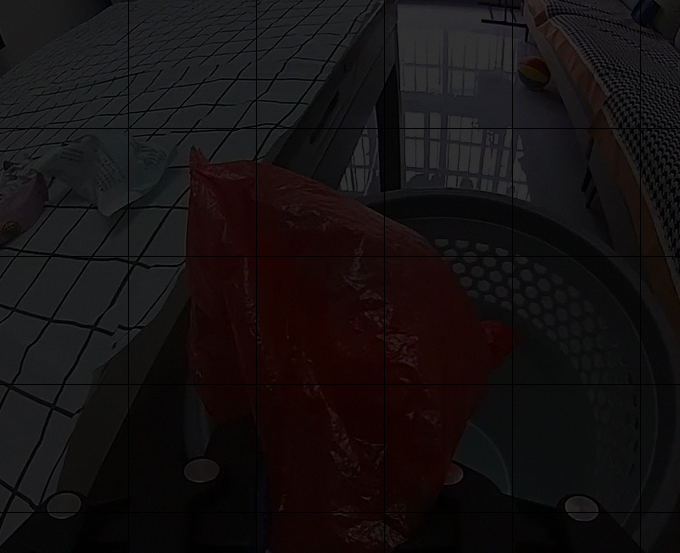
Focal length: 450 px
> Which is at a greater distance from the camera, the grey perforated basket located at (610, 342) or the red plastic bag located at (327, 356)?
the grey perforated basket
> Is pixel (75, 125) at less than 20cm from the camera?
no
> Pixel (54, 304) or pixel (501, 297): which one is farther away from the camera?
pixel (501, 297)
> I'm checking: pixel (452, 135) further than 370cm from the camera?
no
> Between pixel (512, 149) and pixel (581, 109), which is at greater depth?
pixel (512, 149)
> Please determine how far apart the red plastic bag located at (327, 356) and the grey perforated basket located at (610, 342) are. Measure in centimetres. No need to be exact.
roughly 25cm
